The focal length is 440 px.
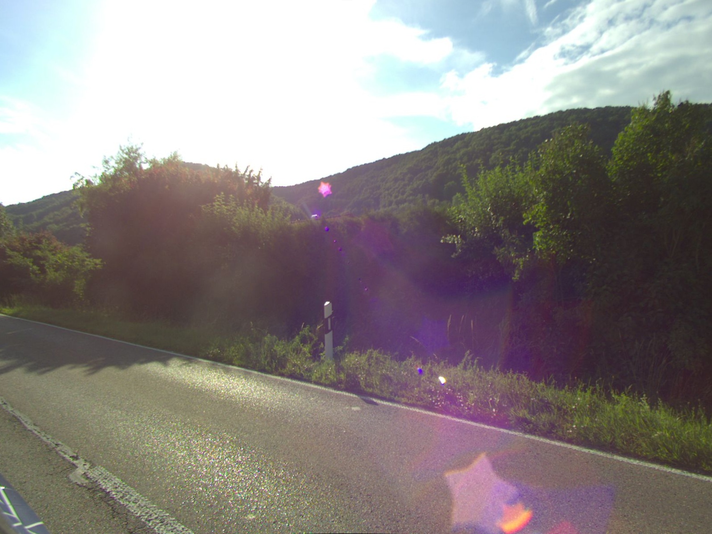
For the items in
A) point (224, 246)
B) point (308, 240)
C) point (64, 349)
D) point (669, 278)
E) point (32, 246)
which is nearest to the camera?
point (669, 278)

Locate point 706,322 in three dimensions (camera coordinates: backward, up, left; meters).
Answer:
(-5.40, -0.65, -4.22)

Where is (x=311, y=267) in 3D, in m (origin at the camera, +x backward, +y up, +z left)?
(-12.55, -0.01, 1.25)

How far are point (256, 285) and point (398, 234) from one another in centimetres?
536

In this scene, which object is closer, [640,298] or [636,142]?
[640,298]

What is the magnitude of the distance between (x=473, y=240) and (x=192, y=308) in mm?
12519

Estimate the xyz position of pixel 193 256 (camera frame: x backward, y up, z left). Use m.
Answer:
(-15.74, 0.38, 5.78)

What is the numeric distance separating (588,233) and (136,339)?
931 centimetres

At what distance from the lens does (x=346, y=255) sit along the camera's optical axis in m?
11.7

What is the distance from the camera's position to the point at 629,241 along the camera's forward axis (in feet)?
20.4

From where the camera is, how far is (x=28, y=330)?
12522 mm

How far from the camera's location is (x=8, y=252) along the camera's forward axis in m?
25.2

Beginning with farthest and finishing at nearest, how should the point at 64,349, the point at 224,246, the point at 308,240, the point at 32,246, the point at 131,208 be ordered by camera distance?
the point at 32,246 → the point at 131,208 → the point at 224,246 → the point at 308,240 → the point at 64,349

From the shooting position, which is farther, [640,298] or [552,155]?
[552,155]

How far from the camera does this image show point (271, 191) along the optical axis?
87.8ft

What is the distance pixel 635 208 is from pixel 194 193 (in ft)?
56.9

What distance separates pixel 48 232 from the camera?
31.0m

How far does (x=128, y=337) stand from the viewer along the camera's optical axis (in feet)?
34.4

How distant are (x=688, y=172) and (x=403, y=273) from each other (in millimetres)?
5658

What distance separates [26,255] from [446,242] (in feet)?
96.0

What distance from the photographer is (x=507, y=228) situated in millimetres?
8356

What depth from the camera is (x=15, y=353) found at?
8.39m

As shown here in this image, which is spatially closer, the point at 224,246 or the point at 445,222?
the point at 445,222
